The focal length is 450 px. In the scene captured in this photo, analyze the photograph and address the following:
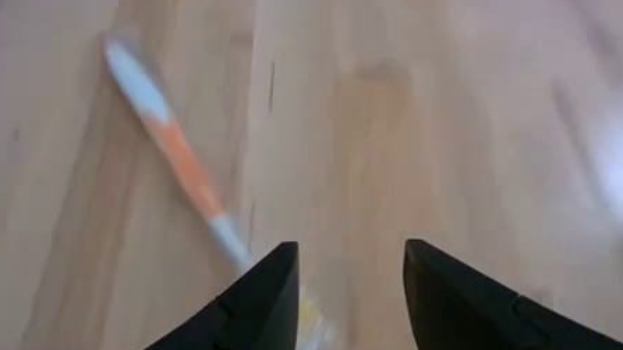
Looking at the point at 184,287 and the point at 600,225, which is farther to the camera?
the point at 600,225

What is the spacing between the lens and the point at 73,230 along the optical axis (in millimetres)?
175

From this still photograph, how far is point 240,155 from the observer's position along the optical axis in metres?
0.207

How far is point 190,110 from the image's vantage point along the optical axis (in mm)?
218

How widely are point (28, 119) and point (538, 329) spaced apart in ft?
0.702

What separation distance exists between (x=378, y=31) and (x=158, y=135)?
0.484ft

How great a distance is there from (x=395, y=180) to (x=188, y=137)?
0.097m

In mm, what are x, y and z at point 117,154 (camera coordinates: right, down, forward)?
(-84, -9, 198)

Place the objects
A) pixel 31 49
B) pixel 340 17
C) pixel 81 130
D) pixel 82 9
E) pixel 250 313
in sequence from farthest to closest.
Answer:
pixel 340 17 → pixel 82 9 → pixel 31 49 → pixel 81 130 → pixel 250 313

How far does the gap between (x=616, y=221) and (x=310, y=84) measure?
168mm

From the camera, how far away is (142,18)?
250 millimetres

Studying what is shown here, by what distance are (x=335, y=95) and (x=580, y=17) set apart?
209mm

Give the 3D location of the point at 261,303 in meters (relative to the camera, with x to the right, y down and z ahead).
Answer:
(-0.008, 0.021, 0.074)

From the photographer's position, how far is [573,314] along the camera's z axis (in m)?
0.186

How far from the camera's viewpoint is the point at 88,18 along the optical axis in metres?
0.244

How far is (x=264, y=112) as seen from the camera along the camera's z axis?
0.737 feet

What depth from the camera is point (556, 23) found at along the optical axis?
31.2 cm

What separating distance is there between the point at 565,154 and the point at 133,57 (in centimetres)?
23.1

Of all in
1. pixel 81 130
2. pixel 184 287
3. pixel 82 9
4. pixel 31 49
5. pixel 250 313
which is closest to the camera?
pixel 250 313

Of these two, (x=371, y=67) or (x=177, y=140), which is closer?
(x=177, y=140)

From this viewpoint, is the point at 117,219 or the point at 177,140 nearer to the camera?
the point at 117,219

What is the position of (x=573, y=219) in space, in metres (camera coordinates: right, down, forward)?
(0.126, 0.022, 0.216)

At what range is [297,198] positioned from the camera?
199 mm
